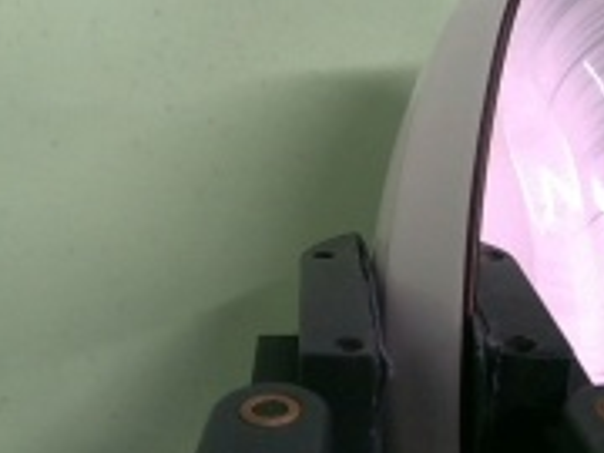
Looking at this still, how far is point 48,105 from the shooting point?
11.0cm

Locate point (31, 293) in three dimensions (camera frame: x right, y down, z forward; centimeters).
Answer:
(-3.8, 1.0, 10.3)

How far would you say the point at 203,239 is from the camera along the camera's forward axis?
130mm

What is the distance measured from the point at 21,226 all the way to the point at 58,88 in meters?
0.02

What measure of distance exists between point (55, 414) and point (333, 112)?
0.09m

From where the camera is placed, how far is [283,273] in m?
0.14

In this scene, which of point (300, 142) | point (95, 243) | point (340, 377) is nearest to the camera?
point (340, 377)

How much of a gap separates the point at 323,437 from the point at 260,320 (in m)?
0.07

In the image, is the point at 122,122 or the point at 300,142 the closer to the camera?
the point at 122,122

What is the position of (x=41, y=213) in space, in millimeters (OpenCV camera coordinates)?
(-37, -2, 106)

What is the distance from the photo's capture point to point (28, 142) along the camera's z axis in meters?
0.11

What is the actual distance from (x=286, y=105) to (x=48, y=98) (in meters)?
0.06

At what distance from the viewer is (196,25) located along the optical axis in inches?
5.38

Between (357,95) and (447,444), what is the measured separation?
0.353 feet

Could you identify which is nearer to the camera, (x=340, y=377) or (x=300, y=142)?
(x=340, y=377)

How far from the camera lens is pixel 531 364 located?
76mm

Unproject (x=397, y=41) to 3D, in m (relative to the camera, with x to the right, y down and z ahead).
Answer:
(0.024, -0.046, 0.187)

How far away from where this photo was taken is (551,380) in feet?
0.25

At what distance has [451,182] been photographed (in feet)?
0.31

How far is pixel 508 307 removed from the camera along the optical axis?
0.09m

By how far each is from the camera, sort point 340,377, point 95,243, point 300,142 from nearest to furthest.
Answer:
point 340,377, point 95,243, point 300,142

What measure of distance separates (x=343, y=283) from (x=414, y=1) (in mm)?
120

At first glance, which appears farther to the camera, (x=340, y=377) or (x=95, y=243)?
(x=95, y=243)
